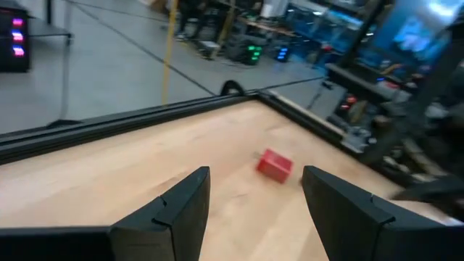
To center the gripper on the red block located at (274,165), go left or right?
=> right
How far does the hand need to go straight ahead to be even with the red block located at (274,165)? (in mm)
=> 258
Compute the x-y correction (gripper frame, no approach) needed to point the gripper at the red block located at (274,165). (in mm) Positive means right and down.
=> 57, 132
